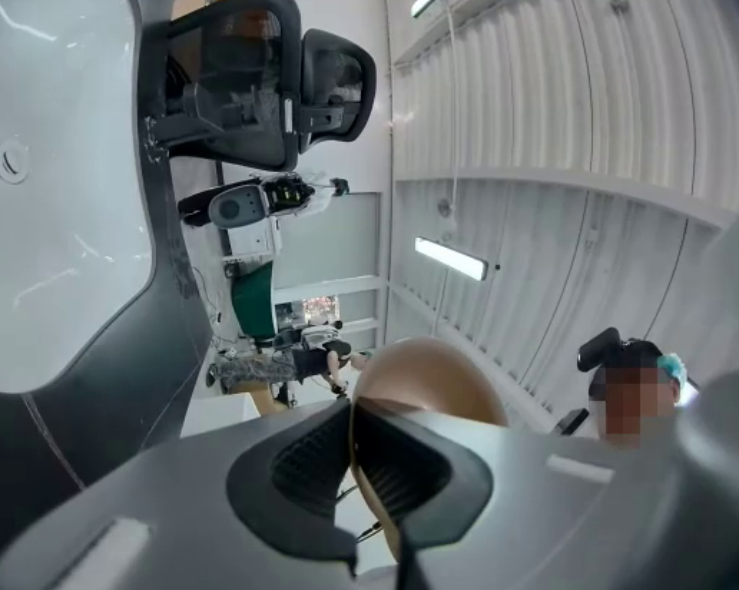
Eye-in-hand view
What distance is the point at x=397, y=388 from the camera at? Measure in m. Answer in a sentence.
The point at x=397, y=388 is at a depth of 0.14 metres.
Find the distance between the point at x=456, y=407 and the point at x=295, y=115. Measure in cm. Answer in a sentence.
Measured point to point, the point at x=456, y=407 and the point at x=295, y=115 are 59 centimetres apart.
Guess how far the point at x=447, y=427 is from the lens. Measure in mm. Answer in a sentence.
The point at x=447, y=427 lies at roughly 72 millimetres from the camera.
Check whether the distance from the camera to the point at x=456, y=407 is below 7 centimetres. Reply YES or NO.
NO.
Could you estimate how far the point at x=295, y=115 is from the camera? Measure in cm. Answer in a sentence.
From the viewpoint of this photo, the point at x=295, y=115 is 39 centimetres away.
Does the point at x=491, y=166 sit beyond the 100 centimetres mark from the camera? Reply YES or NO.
YES.
